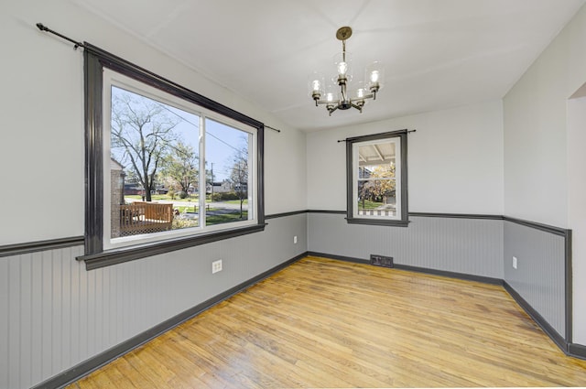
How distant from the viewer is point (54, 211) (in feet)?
4.87

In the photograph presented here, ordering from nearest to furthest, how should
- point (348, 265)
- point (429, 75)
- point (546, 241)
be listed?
point (546, 241) → point (429, 75) → point (348, 265)

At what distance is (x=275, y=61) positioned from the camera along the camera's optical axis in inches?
89.4

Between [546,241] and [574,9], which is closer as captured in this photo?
[574,9]

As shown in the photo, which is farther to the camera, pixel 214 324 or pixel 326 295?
pixel 326 295

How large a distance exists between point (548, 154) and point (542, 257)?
0.96 metres

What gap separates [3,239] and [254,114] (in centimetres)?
267

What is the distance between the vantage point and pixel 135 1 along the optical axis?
5.13ft

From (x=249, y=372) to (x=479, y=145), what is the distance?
3.95m

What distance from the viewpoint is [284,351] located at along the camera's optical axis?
1835mm

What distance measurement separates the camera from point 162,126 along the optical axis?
86.7 inches

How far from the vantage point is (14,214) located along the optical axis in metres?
1.33

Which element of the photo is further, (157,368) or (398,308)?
(398,308)

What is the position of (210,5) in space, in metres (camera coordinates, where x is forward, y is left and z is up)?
(1.61, 0.59, 1.34)

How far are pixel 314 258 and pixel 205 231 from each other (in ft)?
8.26

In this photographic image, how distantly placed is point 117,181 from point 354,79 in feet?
8.43

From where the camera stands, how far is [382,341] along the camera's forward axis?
195cm

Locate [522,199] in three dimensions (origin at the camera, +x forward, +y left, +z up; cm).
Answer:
(256, -259, -6)

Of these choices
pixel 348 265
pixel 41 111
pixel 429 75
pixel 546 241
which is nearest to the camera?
pixel 41 111

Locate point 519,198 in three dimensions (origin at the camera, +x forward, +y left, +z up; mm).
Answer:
(2633, -2633, -43)

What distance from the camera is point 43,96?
4.74 ft

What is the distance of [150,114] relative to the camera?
83.2 inches

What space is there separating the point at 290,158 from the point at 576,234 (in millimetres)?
3458
